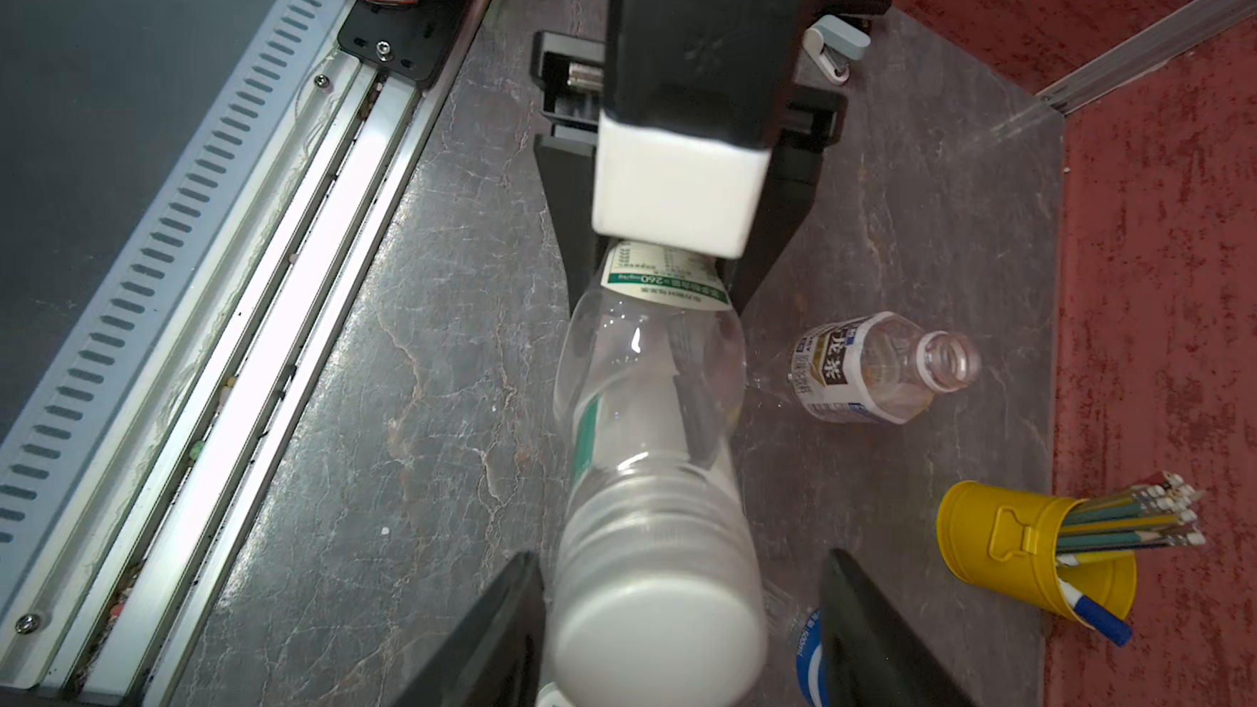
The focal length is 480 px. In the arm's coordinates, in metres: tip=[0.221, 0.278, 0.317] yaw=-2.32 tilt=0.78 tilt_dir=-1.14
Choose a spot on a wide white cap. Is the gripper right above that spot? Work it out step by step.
Wide white cap: at (659, 629)
Going straight down, the gripper lands at: (678, 581)
Offset right in the image: about -0.008 m
Offset up in the image: about -0.003 m
Image right, in the arm's axes = (cos(yaw), sin(yaw)) = (cos(-2.32), sin(-2.32)) = (-0.681, -0.732)
Image up, in the arm's axes = (-sin(yaw), cos(yaw)) = (0.732, -0.681)
Move = offset right * image right + offset up * image up = -0.008 * (-0.681, -0.732) + (-0.003) * (0.732, -0.681) = (0.003, 0.008) m
Goal = tip + move = (0.221, 0.278) + (0.003, 0.008) = (0.224, 0.286) m
Distance to move = sqrt(0.003^2 + 0.008^2) = 0.009 m
Lined up (within 0.02 m)? 0.009 < 0.02, so yes
